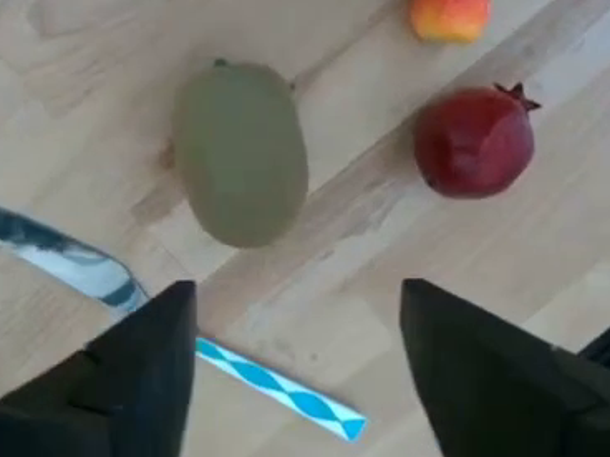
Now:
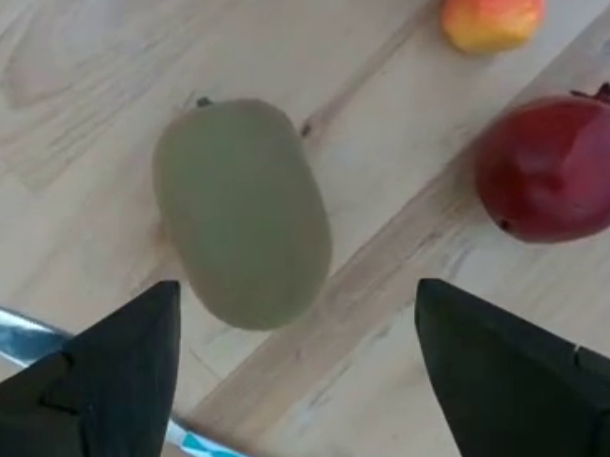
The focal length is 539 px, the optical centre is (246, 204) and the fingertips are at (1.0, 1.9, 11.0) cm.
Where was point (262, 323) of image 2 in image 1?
[242, 243]
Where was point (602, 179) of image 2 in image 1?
[506, 158]
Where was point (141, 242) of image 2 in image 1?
[146, 167]
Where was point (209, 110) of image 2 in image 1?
[225, 70]
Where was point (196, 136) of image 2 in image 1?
[212, 92]
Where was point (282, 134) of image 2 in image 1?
[282, 100]
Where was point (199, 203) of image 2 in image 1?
[215, 145]
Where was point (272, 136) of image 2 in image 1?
[274, 101]
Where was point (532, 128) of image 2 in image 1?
[464, 113]
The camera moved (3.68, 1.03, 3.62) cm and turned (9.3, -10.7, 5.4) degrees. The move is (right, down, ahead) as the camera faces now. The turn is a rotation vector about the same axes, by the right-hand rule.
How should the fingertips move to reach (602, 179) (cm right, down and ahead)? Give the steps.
Match in image 1: (506, 158)
Lens distortion: small
Corrected for the turn = (506, 158) rotated by (-9.3, 10.7, -5.4) degrees = (640, 213)
Parallax in x = 640 - 602 = 38 px
Pixels from centre = 640 - 246 = 394 px
Depth = (focal length * move right - pixels from centre * move ahead) / parallax = (539 * 3.68 - 394 * 3.62) / 38 = (1983.52 - 1426.28) / 38 = 557.24 / 38 = 14.7 cm
Right of the camera = (x - centre x) * depth / focal length = (602 - 246) * 14.7 / 539 = 9.7 cm
Down from the camera = (y - centre y) * depth / focal length = (179 - 204) * 14.7 / 539 = -0.7 cm
From the fingertips = (right, down, depth) - fingertips = (9.7, -0.7, 14.7) - (1.0, 1.9, 11.0) = (8.7, -2.6, 3.7) cm
Is that point where the fingertips would close? no
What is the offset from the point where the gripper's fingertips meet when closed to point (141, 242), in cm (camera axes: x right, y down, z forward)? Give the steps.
Match in image 1: (146, 167)
Lens distortion: small
Corrected for the turn = (146, 167) rotated by (-9.3, 10.7, -5.4) degrees = (249, 259)
Parallax in x = 249 - 141 = 108 px
Pixels from centre = 249 - 246 = 3 px
Depth = (focal length * move right - pixels from centre * move ahead) / parallax = (539 * 3.68 - 3 * 3.62) / 108 = (1983.52 - 10.86) / 108 = 1972.66 / 108 = 18.3 cm
Right of the camera = (x - centre x) * depth / focal length = (141 - 246) * 18.3 / 539 = -3.6 cm
Down from the camera = (y - centre y) * depth / focal length = (242 - 204) * 18.3 / 539 = 1.3 cm
From the fingertips = (right, down, depth) - fingertips = (-3.6, 1.3, 18.3) - (1.0, 1.9, 11.0) = (-4.6, -0.6, 7.3) cm
Is that point where the fingertips would close? no
